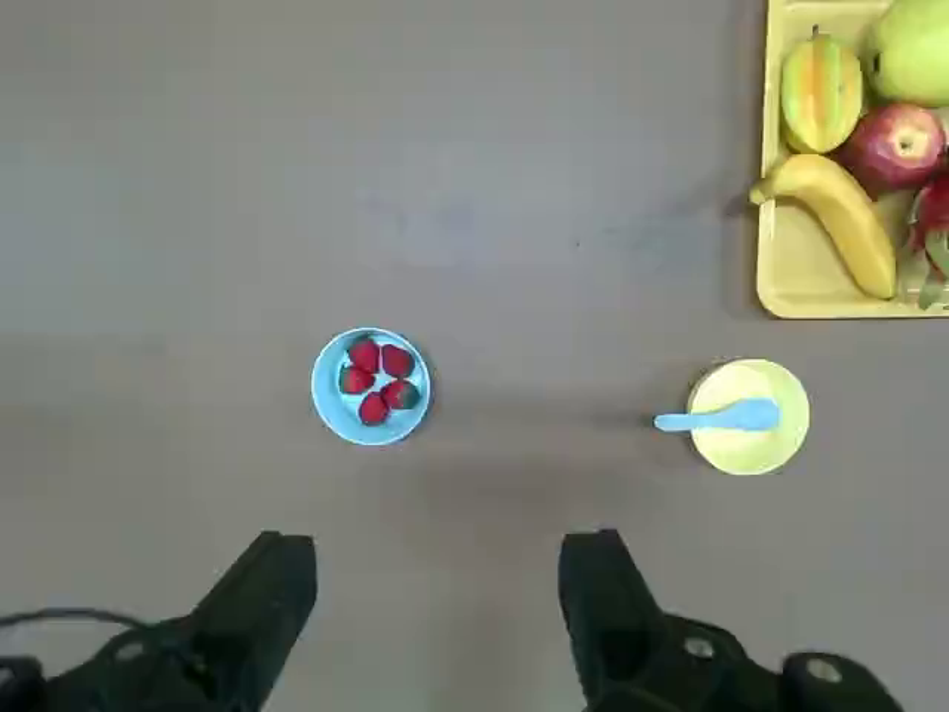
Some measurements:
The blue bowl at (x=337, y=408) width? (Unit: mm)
119 millimeters
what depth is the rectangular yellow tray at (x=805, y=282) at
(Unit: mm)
595 millimeters
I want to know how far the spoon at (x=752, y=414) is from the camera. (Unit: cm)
58.7 centimeters
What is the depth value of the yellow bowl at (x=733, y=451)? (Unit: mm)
586 millimeters
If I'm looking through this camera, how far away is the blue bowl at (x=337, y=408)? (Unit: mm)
597 millimeters
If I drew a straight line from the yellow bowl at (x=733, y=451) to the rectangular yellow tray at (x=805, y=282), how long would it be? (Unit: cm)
19.3 centimeters
